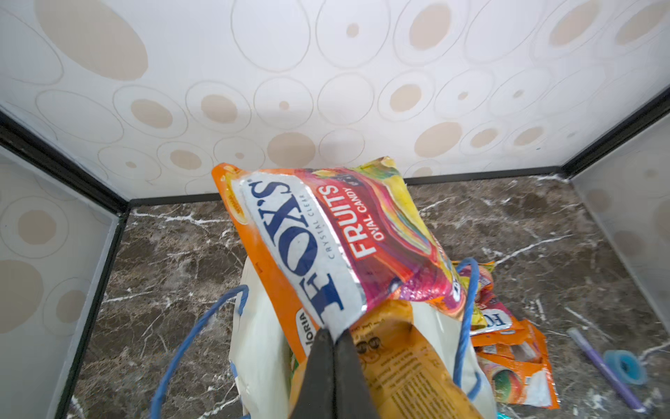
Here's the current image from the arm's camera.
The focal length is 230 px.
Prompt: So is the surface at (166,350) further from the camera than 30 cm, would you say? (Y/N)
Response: Y.

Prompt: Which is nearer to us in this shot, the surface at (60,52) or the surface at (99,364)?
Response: The surface at (60,52).

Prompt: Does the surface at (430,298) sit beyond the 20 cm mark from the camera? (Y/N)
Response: N.

